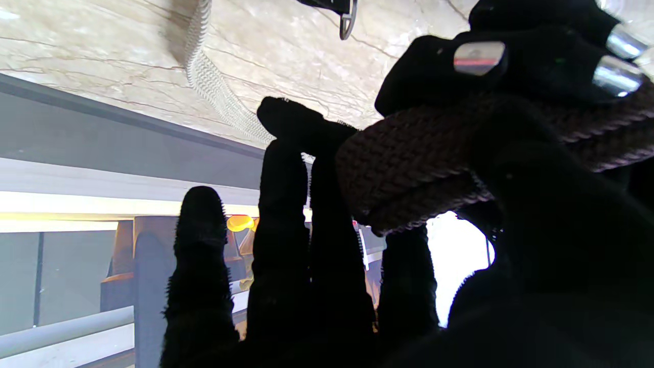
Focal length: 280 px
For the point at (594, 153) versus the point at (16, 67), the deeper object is the point at (16, 67).
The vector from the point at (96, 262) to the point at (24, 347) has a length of 85 mm.
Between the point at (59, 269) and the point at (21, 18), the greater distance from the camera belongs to the point at (59, 269).
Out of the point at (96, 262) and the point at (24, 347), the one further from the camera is the point at (96, 262).
